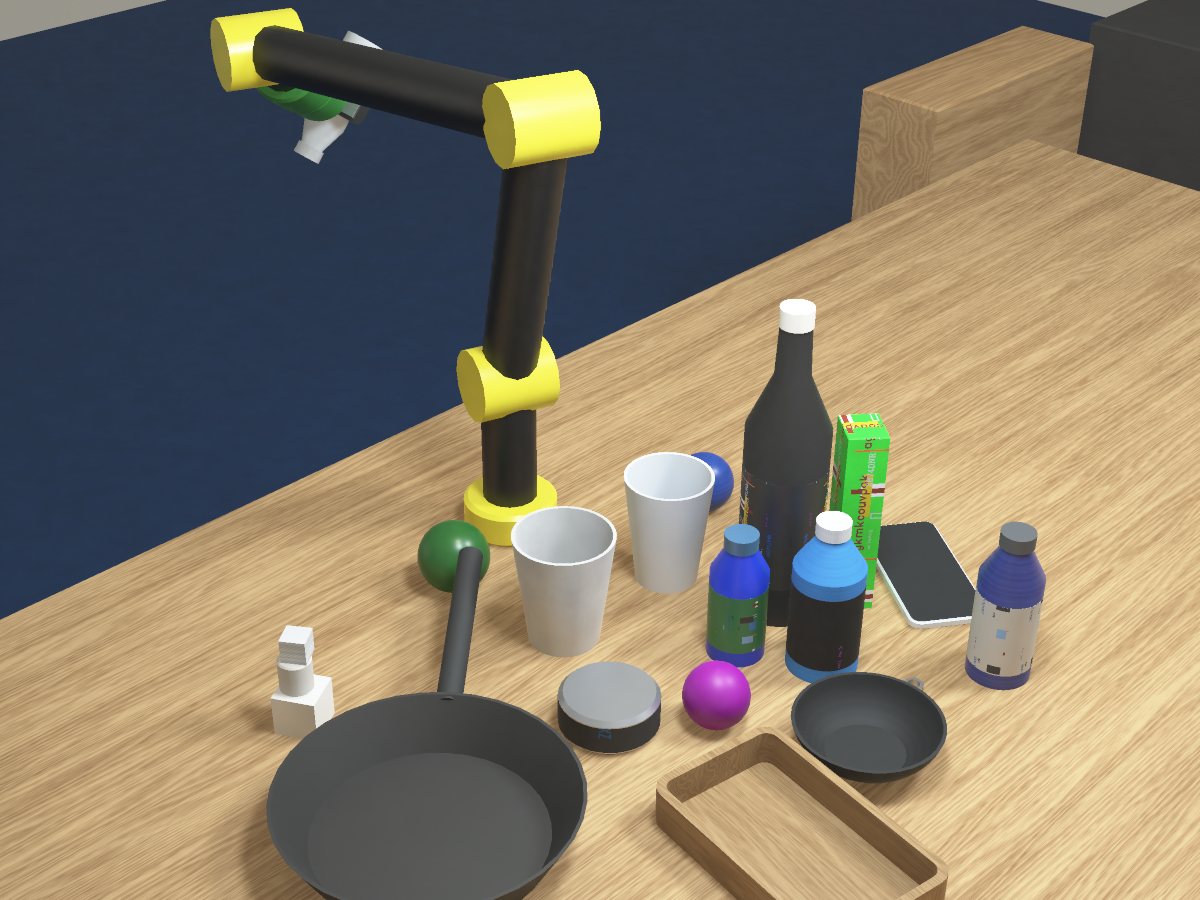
Operator: Find the depth of the bowl located at (x=868, y=726).
Robot: About 1.45 m.
Operator: Could you estimate how far the bottle located at (x=1006, y=611) is from the camera?
Robot: About 1.45 m.
Operator: The surface at (x=451, y=371) or the cylinder located at (x=295, y=678), which one's closer?
Robot: The cylinder located at (x=295, y=678).
Operator: Say the depth of the cup located at (x=563, y=589).
Robot: About 1.48 m.
Operator: Is the surface at (x=559, y=810) more than 2 m from where the picture was taken? Return a boolean.
Robot: False
Operator: Compare the surface at (x=905, y=706) with the surface at (x=288, y=279): which one is closer to the camera?
Robot: The surface at (x=905, y=706).
Operator: Are the camera and the surface at (x=489, y=364) less than 0.76 m apart? Return a boolean.
Robot: False
